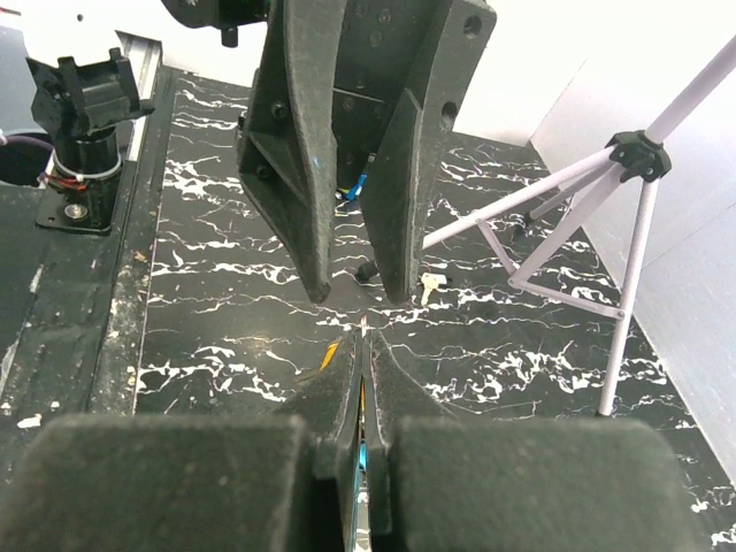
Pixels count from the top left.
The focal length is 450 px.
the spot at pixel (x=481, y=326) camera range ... 59 centimeters.
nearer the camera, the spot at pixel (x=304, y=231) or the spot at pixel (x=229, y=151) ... The spot at pixel (x=304, y=231).
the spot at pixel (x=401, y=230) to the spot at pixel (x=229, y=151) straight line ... 52 centimeters.
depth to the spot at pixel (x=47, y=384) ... 38 centimeters.
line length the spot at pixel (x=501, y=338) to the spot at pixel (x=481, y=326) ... 3 centimeters.
